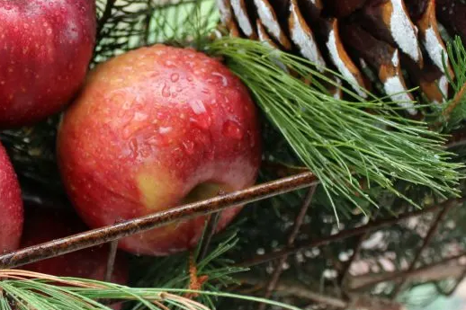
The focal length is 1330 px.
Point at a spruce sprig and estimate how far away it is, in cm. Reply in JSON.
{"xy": [342, 128], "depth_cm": 51.2}
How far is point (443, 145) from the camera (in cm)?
52.1
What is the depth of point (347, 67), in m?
0.516
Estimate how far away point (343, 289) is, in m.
0.635
